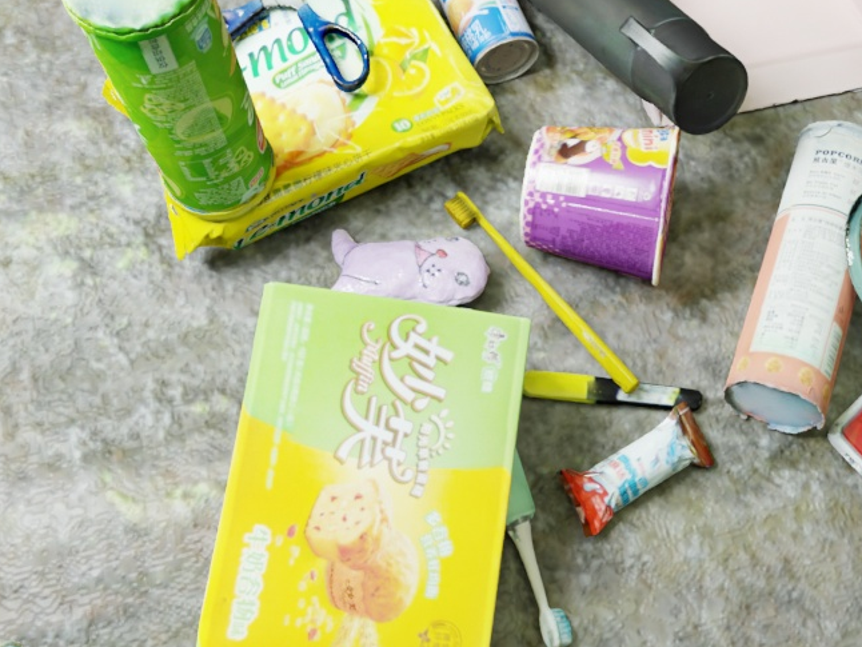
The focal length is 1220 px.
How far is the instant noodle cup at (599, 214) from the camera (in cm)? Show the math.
Opposite edges: (520, 205), (671, 205)
True size across the view ~ 10.3 cm
Size in pixels = 671 - 520 = 151 px
Depth = focal length * true size / size in pixels = 1220 * 10.3 / 151 = 83.2 cm
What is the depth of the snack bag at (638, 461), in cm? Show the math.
Opposite edges: (574, 505), (702, 432)
True size across the view ~ 9.4 cm
Size in pixels = sqrt((702 - 574)**2 + (505 - 432)**2) = 147 px
Depth = focal length * true size / size in pixels = 1220 * 9.4 / 147 = 78.0 cm
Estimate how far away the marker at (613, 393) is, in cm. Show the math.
Opposite edges: (523, 383), (703, 401)
True size across the view ~ 12.0 cm
Size in pixels = sqrt((703 - 523)**2 + (401 - 383)**2) = 181 px
Depth = focal length * true size / size in pixels = 1220 * 12.0 / 181 = 80.9 cm
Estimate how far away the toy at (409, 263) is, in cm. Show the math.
Opposite edges: (334, 260), (489, 269)
True size across the view ~ 10.4 cm
Size in pixels = sqrt((489 - 334)**2 + (269 - 260)**2) = 155 px
Depth = focal length * true size / size in pixels = 1220 * 10.4 / 155 = 81.9 cm
